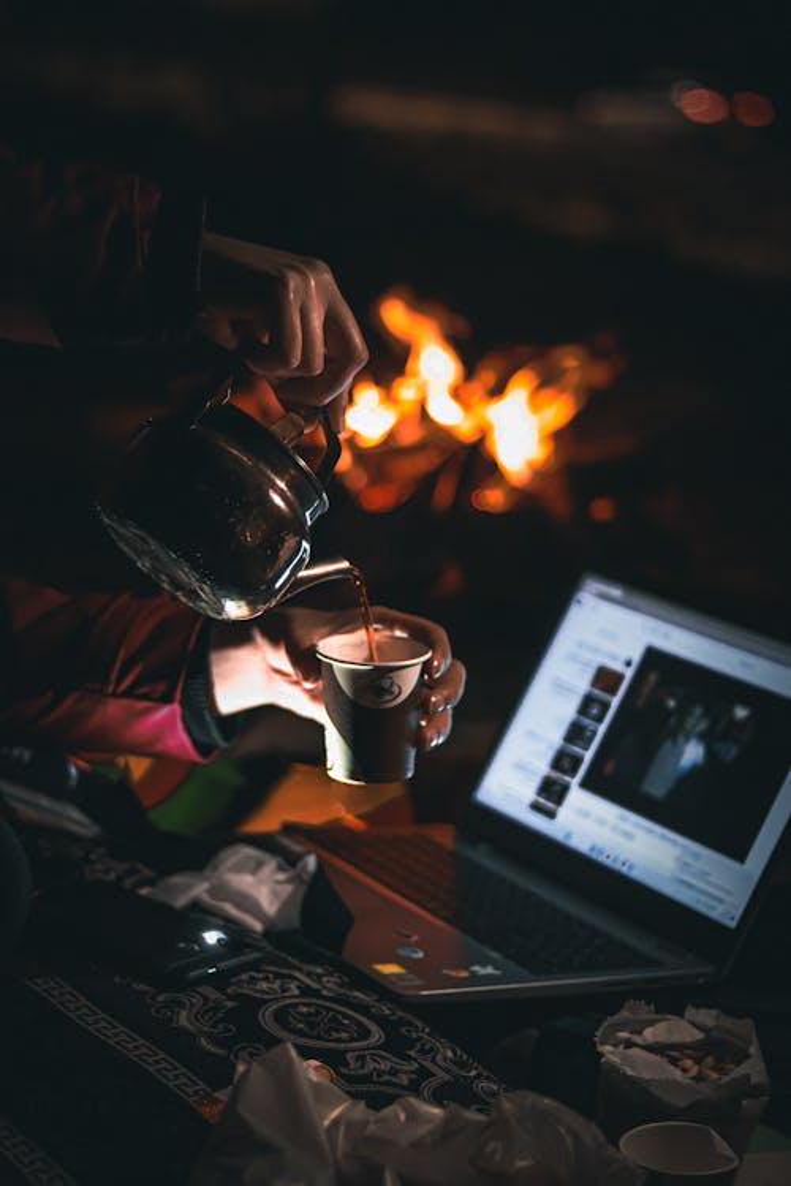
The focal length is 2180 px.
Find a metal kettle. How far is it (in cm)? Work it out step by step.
Position in the image: (220, 509)
Opposite edges: (119, 465), (353, 570)
Size in pixels = sqrt((353 - 119)^2 + (570 - 465)^2) = 256 px
Physical size ≈ 14.6 cm
Depth = focal length * physical size / size in pixels = 2180 * 14.6 / 256 = 124.3 cm
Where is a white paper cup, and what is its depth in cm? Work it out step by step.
Position in the image: (370, 706)
Opposite edges: (370, 781), (377, 631)
Size in pixels = sqrt((377 - 370)^2 + (781 - 631)^2) = 150 px
Physical size ≈ 9.3 cm
Depth = focal length * physical size / size in pixels = 2180 * 9.3 / 150 = 135.2 cm
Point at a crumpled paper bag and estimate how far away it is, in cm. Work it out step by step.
Position in the image: (671, 1082)
Opposite edges: (601, 1058), (768, 1085)
Size in pixels = sqrt((768 - 601)^2 + (1085 - 1058)^2) = 169 px
Physical size ≈ 9.4 cm
Depth = focal length * physical size / size in pixels = 2180 * 9.4 / 169 = 121.3 cm
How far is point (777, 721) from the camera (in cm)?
154.2
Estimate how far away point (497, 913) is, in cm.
157.3
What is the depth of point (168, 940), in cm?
133.4
